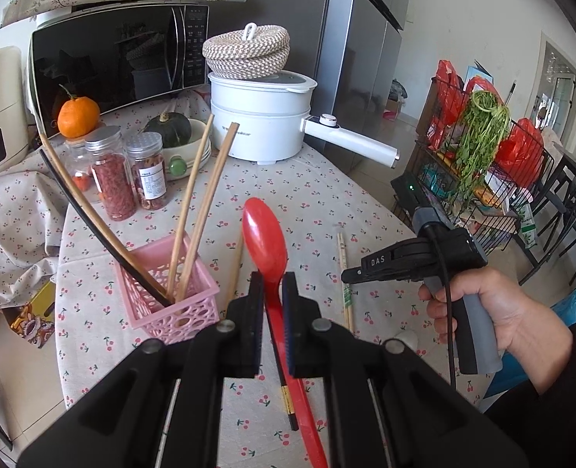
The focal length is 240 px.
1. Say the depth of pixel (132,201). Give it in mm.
It's 330 millimetres away.
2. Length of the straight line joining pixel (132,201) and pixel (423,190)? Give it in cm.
Around 40.8 centimetres.
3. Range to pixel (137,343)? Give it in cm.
21.0 centimetres or so.
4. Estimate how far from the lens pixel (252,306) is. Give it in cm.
Looks like 9.2 centimetres.
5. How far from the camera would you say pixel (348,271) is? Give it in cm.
Looks like 29.9 centimetres.
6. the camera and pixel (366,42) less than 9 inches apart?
no
